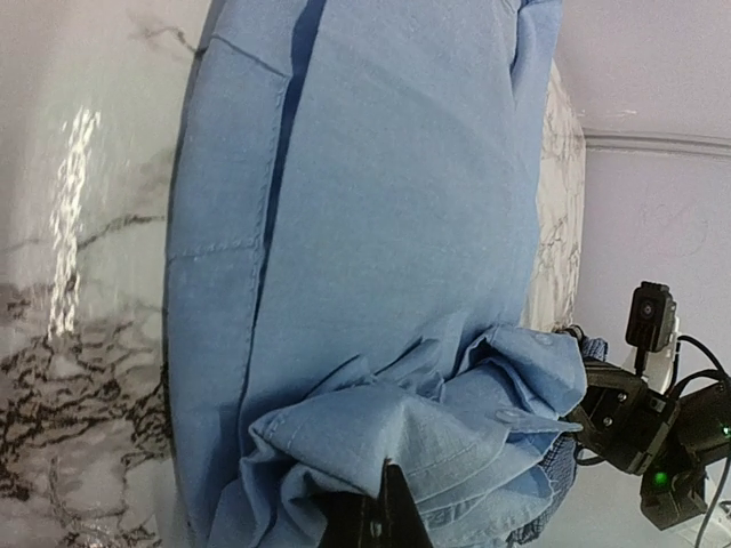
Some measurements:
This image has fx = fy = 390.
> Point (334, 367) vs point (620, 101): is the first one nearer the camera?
yes
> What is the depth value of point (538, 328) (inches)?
15.2 inches
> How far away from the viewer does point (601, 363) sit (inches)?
10.2 inches
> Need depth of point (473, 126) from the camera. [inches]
5.6 inches
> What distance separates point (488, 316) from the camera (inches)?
8.0 inches
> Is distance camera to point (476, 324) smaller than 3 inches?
no
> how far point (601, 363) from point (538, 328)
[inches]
5.1 inches
